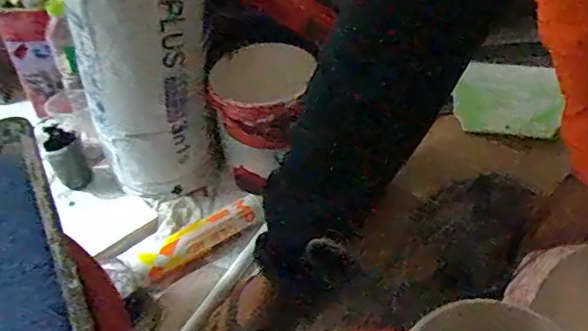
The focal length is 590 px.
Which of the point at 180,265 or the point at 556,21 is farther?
the point at 180,265

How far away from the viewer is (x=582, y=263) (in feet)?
1.979

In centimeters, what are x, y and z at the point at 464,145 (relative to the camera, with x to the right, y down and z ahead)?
(22.6, -2.6, 78.8)

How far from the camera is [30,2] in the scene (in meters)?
0.954

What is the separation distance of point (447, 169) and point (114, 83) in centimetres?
47.6

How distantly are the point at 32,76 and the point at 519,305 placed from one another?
0.867 meters

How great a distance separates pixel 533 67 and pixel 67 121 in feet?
2.306

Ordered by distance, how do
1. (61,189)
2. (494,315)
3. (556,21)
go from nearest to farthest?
1. (556,21)
2. (494,315)
3. (61,189)

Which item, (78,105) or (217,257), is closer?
(217,257)

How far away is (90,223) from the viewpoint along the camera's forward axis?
96.2cm

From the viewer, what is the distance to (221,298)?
2.696 feet

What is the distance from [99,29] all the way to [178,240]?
306mm

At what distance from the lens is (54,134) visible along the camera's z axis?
0.946 m

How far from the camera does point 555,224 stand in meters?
0.639

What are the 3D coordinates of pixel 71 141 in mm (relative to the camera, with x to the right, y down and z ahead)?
(-365, -39, 972)

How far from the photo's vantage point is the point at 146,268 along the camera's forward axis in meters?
0.819

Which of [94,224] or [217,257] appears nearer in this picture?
[217,257]

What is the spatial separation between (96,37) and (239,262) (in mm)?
364

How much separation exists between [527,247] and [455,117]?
0.660ft

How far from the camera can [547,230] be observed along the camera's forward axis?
0.644 meters

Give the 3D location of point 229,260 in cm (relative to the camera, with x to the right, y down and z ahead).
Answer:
(-9.3, 13.7, 84.9)

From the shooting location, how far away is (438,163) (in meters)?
0.792

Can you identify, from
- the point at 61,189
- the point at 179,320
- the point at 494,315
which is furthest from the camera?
the point at 61,189
